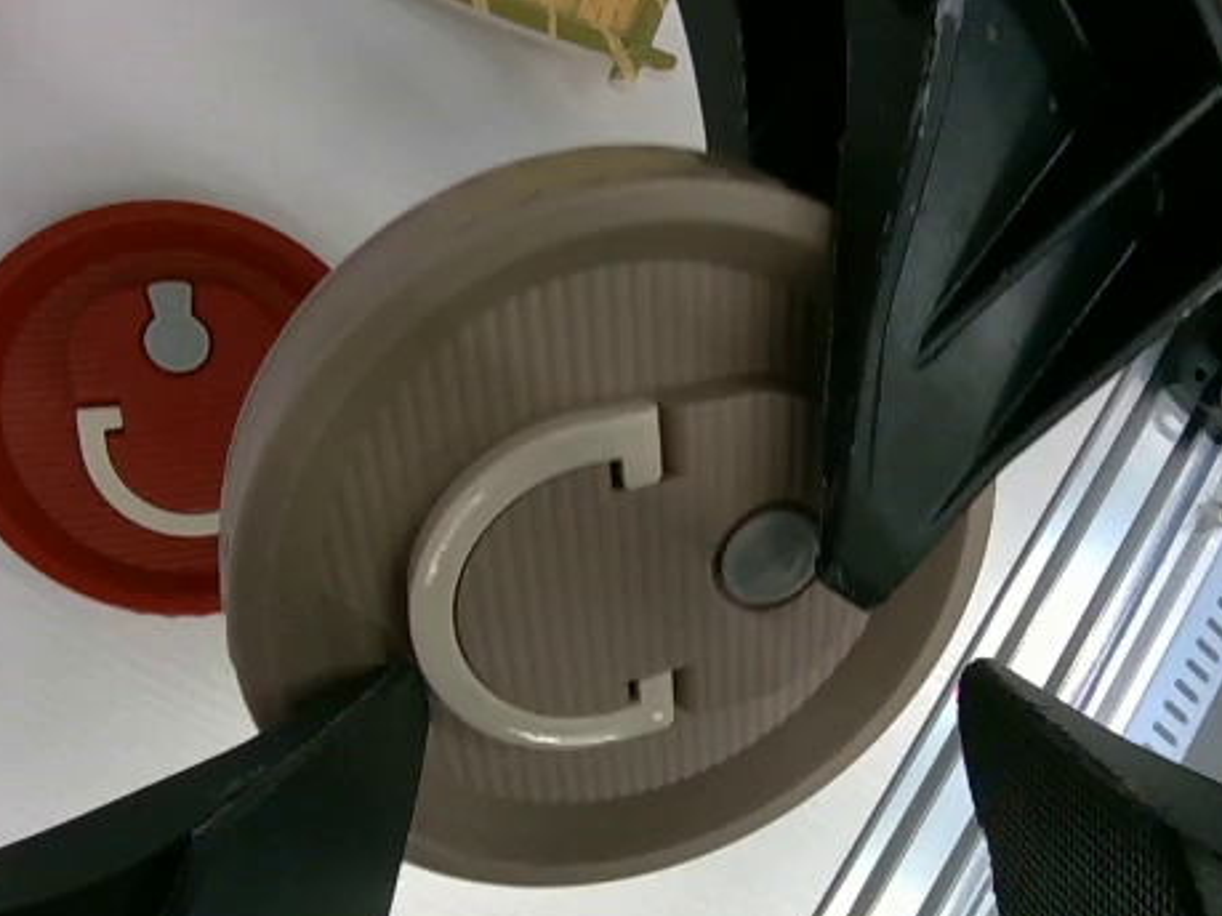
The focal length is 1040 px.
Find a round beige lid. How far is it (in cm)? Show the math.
Position in the image: (523, 469)
Edge pixels: (252, 705), (818, 387)
Size in the image = √((818 - 252)² + (705 - 387)²) = 649 px
Actual size ≈ 8.6 cm
Depth = focal length · actual size / size in the image = 1040 · 8.6 / 649 = 13.8 cm
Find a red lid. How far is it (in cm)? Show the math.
Position in the image: (105, 358)
Edge pixels: (53, 576), (170, 203)
Size in the image = √((170 - 53)² + (576 - 203)²) = 391 px
Actual size ≈ 10.6 cm
Depth = focal length · actual size / size in the image = 1040 · 10.6 / 391 = 28.2 cm
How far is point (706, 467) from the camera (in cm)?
14.0
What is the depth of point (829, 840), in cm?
40.1
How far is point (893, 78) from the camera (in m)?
0.12
